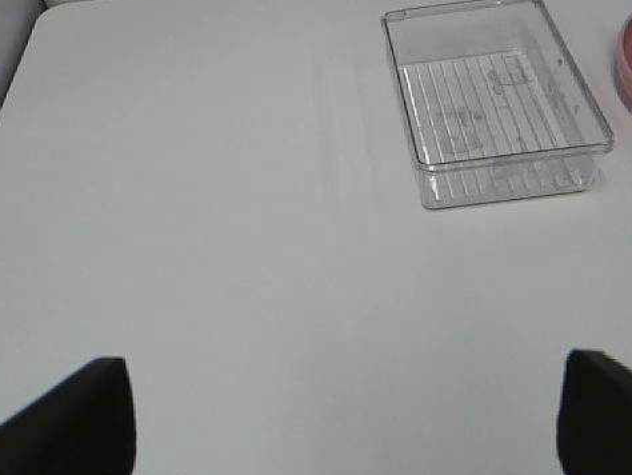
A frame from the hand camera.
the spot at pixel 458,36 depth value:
22in
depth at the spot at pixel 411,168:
20in
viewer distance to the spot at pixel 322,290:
17in
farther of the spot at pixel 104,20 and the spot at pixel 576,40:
the spot at pixel 104,20
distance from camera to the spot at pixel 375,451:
14in
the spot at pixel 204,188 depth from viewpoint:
20in
